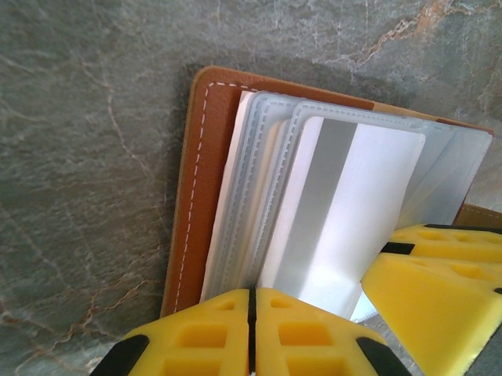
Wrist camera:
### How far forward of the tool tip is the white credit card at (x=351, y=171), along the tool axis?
The gripper's remaining advance to be level with the white credit card at (x=351, y=171) is 0.5 in.

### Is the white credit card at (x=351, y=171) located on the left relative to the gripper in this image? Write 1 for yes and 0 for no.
0

